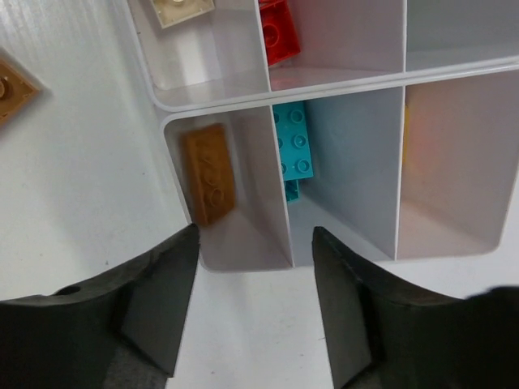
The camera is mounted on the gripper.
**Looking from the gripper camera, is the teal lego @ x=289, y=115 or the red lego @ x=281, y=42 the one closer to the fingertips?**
the teal lego

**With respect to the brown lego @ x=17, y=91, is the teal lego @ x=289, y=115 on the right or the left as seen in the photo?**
right

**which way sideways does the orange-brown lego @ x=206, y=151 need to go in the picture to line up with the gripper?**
right

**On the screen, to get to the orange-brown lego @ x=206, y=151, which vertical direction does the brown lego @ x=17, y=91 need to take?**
down

